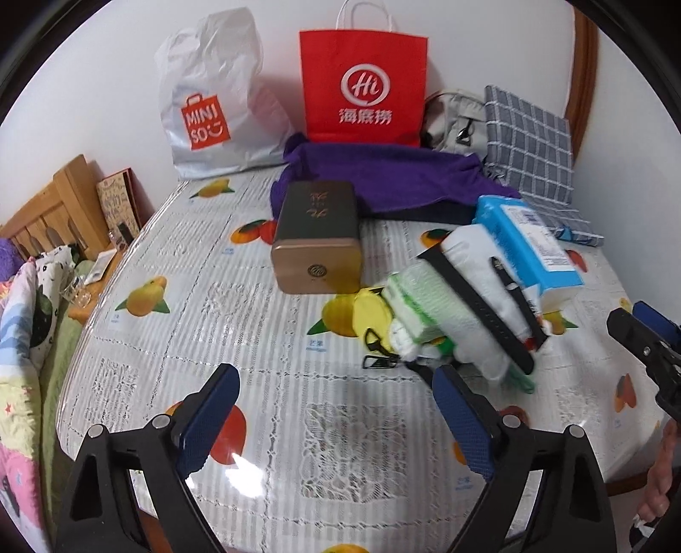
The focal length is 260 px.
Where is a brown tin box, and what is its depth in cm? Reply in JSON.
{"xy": [315, 248], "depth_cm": 21.7}
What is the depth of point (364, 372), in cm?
20.9
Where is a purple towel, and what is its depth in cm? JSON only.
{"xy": [391, 177], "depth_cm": 41.2}
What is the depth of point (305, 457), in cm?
16.7
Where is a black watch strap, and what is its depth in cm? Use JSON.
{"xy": [509, 342], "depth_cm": 16.9}
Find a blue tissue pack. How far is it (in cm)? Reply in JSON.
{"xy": [535, 254], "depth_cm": 22.1}
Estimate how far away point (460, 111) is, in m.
0.384
